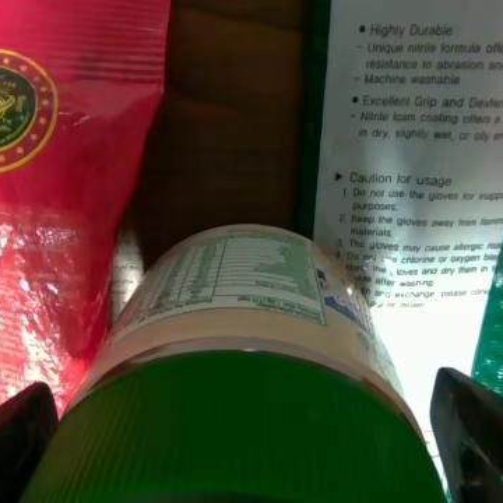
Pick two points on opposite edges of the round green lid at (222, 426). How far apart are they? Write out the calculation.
Real span ≈ 5.0 cm
Edges: (60, 426), (408, 426)
Span in pixels = 408 - 60 = 348 px
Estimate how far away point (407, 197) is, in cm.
11.0
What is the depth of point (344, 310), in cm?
8.5
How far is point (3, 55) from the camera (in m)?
0.090
